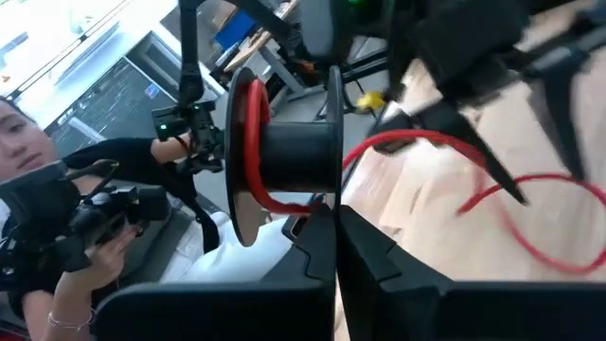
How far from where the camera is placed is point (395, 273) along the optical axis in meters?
0.061

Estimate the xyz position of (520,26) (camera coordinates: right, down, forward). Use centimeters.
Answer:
(12.6, -8.2, 17.5)

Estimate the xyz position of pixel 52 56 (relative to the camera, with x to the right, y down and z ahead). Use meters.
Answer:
(-3.095, -1.388, 3.788)

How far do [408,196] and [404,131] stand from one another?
8.03 inches

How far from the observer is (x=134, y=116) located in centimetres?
420.3

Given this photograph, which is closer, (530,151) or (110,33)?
(530,151)

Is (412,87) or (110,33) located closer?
(412,87)

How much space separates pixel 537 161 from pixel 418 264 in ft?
1.092

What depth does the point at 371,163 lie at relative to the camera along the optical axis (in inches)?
19.87

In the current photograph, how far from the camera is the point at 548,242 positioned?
261 millimetres

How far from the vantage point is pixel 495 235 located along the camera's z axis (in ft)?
0.970

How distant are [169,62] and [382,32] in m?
4.829

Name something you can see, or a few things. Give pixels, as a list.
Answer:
- person (95, 269)

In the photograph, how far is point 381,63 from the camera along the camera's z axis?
2.275 feet

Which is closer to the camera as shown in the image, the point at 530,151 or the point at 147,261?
the point at 530,151

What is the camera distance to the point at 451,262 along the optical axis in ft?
1.010

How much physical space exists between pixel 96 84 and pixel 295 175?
191.45 inches

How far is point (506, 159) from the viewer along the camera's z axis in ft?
1.115
